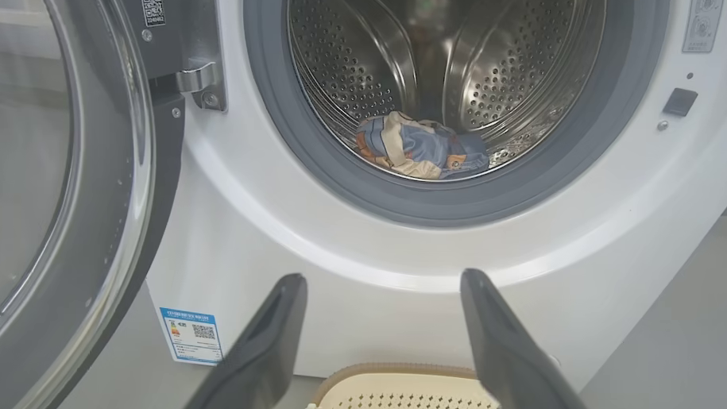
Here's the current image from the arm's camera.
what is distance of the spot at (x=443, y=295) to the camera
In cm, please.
40.5 centimetres.
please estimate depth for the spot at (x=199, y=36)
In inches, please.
11.1 inches.
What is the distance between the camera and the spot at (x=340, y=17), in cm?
56.0 centimetres.
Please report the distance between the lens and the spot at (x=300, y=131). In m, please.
0.338 metres.
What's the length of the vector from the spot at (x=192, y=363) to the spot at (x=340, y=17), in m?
0.511 metres.
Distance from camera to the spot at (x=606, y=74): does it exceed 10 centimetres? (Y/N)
Y.
